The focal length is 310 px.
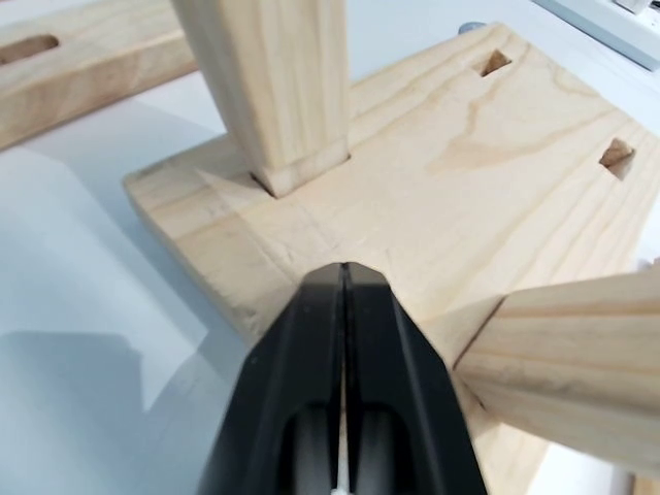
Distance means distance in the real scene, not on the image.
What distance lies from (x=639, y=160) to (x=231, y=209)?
0.22 meters

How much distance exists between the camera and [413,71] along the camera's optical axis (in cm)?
15.6

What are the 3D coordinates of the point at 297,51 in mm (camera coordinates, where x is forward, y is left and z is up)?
(79, 9, 53)

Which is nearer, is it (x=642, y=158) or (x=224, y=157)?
(x=224, y=157)

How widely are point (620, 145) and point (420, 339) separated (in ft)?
0.67

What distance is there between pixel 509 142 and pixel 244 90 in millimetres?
130

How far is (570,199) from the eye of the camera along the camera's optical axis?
14.8cm

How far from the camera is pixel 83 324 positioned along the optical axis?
111 millimetres

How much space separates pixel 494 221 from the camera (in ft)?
0.43

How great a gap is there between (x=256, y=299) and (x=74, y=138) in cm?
12.8

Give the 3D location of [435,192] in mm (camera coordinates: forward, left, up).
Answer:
(131, -43, 30)

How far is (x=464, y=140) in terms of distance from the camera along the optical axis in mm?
145

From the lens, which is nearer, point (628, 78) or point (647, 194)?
point (647, 194)

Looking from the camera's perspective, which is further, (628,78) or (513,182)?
(628,78)

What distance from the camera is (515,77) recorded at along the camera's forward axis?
0.563 feet

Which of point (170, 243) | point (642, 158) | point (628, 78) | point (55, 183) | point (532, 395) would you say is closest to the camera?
point (532, 395)

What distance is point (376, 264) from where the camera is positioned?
11.2 cm

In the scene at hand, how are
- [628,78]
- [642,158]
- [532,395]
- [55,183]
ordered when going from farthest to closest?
[628,78] → [642,158] → [55,183] → [532,395]

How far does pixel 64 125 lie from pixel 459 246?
0.19 m

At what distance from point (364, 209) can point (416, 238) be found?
23 millimetres

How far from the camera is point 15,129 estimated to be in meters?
0.13

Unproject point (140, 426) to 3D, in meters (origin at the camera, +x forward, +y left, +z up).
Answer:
(0.102, 0.063, -0.053)

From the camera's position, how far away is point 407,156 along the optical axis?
13.6 centimetres
